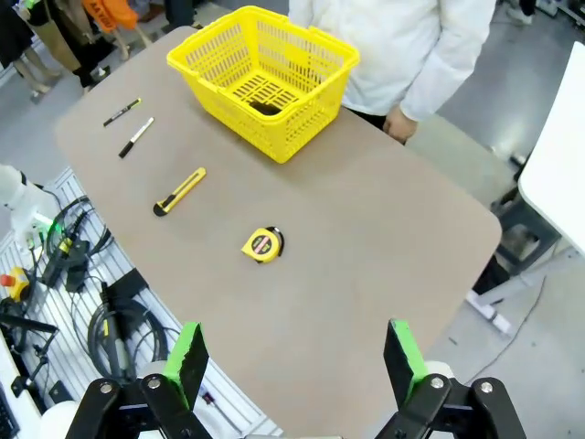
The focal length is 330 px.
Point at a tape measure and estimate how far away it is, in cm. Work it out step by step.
Position in the image: (265, 244)
Opposite edges: (252, 234), (280, 255)
Size in pixels = sqrt((280 - 252)**2 + (255 - 234)**2) = 35 px
Real size ~ 6.5 cm
Depth = focal length * real size / size in pixels = 330 * 6.5 / 35 = 61.3 cm
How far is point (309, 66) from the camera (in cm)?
69.0
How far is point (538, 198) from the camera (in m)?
0.653
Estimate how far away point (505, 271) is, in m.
1.414
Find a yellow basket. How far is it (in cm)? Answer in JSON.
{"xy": [252, 59], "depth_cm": 78.9}
